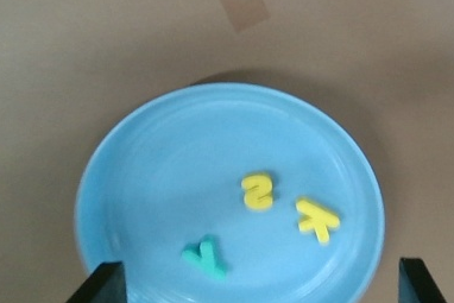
the blue plate at 130,160 in-plane end effector correction:
95mm to the left, 8mm up
fingers to the blue plate at 130,160 forward along the tool axis:
133mm
